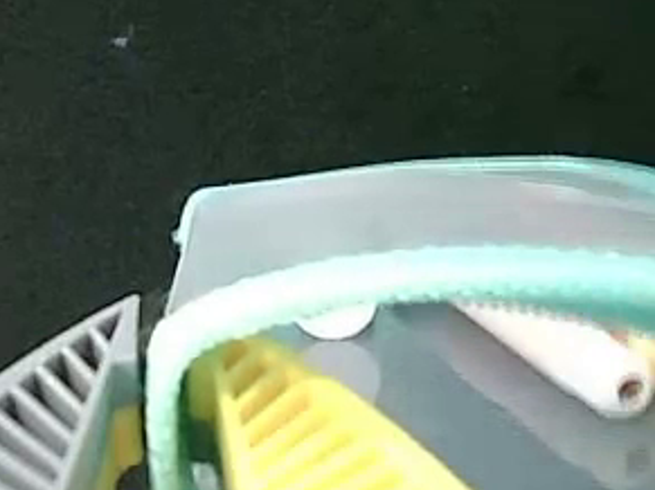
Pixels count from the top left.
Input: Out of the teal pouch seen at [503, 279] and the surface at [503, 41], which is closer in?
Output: teal pouch seen at [503, 279]
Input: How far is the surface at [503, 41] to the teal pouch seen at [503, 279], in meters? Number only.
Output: 0.196
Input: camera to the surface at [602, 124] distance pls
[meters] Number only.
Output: 0.289
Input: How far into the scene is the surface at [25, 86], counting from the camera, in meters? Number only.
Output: 0.299
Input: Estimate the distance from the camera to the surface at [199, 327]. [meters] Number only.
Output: 0.113
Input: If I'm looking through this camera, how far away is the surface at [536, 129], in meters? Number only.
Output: 0.289
